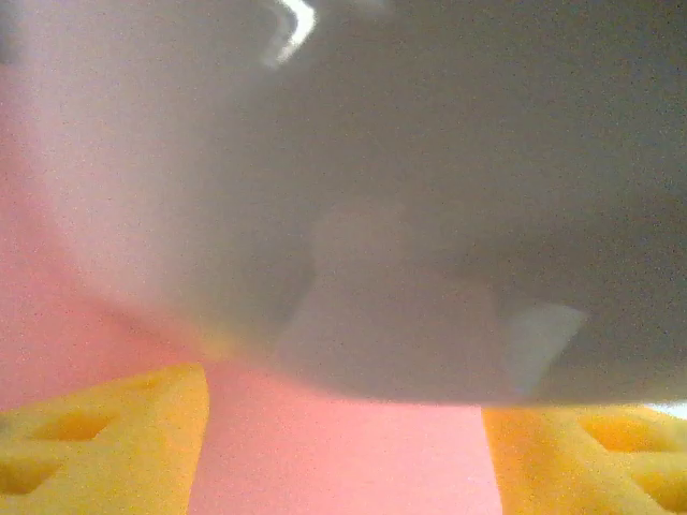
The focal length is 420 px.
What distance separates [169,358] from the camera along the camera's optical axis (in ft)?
0.328

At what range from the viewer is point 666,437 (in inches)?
2.51

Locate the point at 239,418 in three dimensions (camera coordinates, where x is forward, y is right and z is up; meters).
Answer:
(0.108, -0.026, -0.042)

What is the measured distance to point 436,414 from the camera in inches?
5.59

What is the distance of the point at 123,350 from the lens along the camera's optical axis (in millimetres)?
95

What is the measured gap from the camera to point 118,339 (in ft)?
0.311

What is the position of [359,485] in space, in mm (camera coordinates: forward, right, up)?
(124, 5, -68)

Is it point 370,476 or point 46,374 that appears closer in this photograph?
point 46,374

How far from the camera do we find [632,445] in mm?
69

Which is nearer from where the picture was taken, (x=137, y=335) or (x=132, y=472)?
(x=132, y=472)

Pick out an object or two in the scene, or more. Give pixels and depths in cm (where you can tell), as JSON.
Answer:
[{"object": "pale mug", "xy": [409, 216]}, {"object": "pink tray", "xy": [66, 321], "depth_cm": 9.0}]

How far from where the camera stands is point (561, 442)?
0.208ft

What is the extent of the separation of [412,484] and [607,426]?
8.1 centimetres

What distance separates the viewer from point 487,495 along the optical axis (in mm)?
152

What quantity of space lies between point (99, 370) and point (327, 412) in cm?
6.1

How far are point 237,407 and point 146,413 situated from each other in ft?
0.133

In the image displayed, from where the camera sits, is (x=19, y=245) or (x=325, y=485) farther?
(x=325, y=485)
